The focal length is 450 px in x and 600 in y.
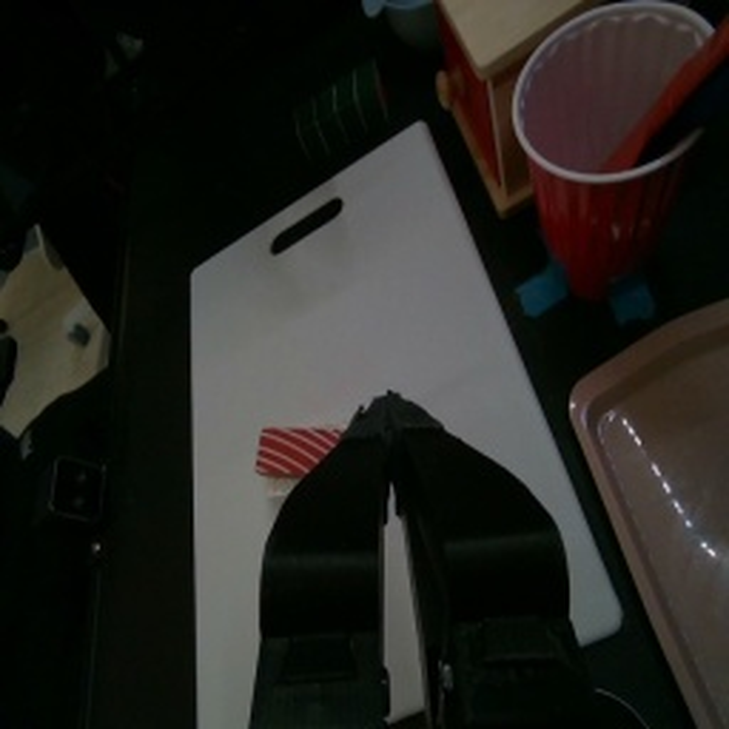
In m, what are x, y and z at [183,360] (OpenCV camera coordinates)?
(-0.184, -0.004, 0.456)

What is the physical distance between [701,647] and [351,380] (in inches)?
9.94

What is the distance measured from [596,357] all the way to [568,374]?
0.81 inches

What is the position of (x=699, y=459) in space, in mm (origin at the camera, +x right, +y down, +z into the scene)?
(197, 41, 259)

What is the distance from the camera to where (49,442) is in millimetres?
488

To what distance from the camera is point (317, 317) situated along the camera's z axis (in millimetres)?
408

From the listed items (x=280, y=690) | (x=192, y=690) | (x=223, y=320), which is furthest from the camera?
(x=223, y=320)

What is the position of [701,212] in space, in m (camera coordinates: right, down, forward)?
(0.239, -0.082, 0.313)

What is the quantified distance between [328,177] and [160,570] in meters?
0.33

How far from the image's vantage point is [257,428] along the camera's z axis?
0.39 m

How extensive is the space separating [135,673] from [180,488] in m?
0.11

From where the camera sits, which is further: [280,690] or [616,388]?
[616,388]

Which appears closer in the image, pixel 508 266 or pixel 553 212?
pixel 553 212

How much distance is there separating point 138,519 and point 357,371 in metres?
0.23

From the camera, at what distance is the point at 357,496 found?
0.09 metres

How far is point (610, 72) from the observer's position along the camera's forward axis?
277mm

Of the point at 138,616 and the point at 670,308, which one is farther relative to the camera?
the point at 138,616

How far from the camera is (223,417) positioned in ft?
1.33

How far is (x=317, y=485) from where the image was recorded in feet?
0.30

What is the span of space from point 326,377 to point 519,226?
0.18 meters

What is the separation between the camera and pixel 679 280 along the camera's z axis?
0.30 m

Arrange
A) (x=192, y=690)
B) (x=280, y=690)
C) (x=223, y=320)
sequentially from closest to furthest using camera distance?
(x=280, y=690) → (x=192, y=690) → (x=223, y=320)

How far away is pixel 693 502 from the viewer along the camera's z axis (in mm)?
253
